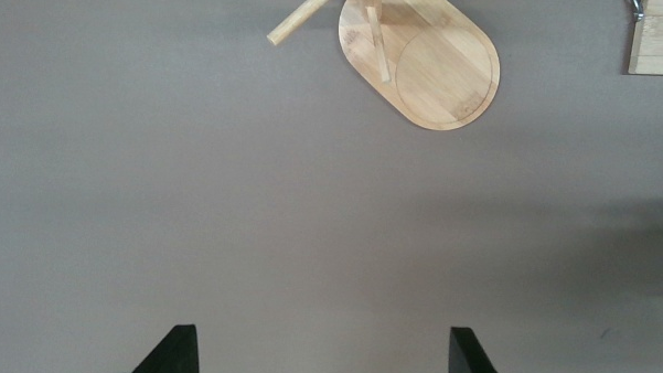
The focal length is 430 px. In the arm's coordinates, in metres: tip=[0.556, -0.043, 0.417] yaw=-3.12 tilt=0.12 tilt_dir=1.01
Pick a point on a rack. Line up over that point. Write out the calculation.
Rack: at (435, 59)
Spot straight below the gripper: (363, 177)
Error right in the picture ~ 0.092 m
Error up in the picture ~ 0.150 m
Picture right, in the arm's axes = (cos(yaw), sin(yaw)) = (cos(-3.12), sin(-3.12)) = (-1.000, -0.022)
Picture up, in the arm's axes = (-sin(yaw), cos(yaw)) = (0.022, -1.000)
Move = error right * picture right + error up * picture up = 0.092 * (-1.000, -0.022) + 0.150 * (0.022, -1.000) = (-0.089, -0.152) m
New position = tip + move = (0.556, -0.043) + (-0.089, -0.152) = (0.467, -0.195) m
Length of the move = sqrt((-0.089)**2 + (-0.152)**2) = 0.176 m
Already lined up (within 0.02 m)? 0.176 >= 0.02, so no
